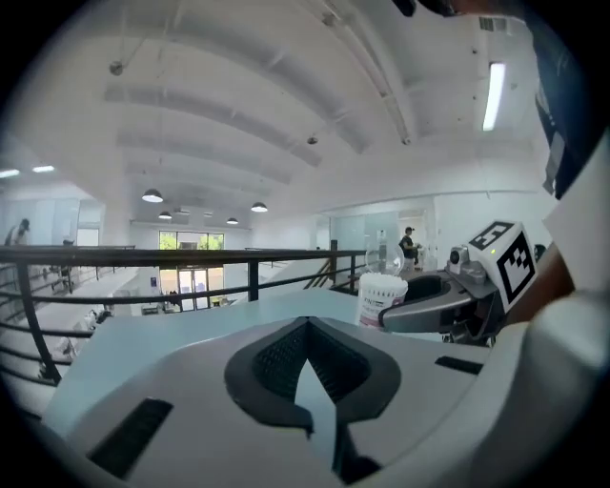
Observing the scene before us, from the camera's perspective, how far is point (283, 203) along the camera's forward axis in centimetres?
555.0

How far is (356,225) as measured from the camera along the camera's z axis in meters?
5.02

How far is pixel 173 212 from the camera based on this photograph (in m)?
4.66

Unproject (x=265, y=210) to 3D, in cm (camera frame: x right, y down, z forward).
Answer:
(-134.0, -121.2, 476.6)

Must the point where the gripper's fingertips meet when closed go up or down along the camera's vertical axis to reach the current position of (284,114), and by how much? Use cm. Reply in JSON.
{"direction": "up", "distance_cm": 292.4}

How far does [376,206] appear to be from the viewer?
425.4cm

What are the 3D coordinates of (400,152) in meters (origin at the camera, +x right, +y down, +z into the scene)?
(2.273, -2.191, 2.690)

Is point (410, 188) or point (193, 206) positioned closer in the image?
point (410, 188)

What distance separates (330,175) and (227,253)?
13.652ft

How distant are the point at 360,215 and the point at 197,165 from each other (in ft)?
18.91

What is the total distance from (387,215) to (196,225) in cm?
746.6

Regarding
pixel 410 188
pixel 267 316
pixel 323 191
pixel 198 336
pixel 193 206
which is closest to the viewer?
pixel 198 336

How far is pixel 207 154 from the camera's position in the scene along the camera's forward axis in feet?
11.11

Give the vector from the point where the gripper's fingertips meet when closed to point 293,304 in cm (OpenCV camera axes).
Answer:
(-7.2, 27.6, 65.8)

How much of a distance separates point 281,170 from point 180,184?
3816mm

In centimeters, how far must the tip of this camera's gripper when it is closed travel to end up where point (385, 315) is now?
8.2

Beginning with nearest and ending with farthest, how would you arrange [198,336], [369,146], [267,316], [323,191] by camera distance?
[198,336], [267,316], [369,146], [323,191]

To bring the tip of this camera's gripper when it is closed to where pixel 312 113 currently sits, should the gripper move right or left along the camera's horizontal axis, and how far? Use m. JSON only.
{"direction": "right", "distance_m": 0.154}

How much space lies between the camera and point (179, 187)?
420.0 cm

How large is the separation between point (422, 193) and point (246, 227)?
269.48 inches

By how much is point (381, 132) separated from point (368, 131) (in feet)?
1.03

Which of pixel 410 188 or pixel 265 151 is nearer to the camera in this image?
pixel 410 188

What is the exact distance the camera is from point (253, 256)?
87.7 cm

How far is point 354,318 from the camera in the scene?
597 millimetres

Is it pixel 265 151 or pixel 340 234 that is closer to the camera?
pixel 265 151

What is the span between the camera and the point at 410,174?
8.567ft

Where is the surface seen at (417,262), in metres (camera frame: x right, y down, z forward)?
(3.307, 0.501, 3.564)
